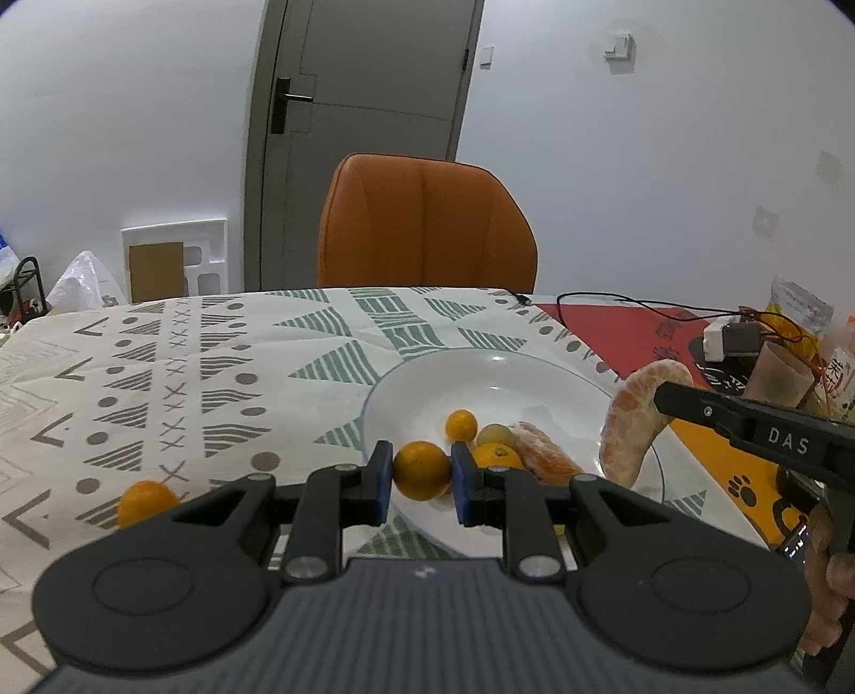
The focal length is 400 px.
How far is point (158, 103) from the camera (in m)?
1.005
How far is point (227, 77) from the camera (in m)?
1.070
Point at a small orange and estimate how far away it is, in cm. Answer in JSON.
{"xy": [421, 470], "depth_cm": 13.2}
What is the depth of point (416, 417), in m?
0.275
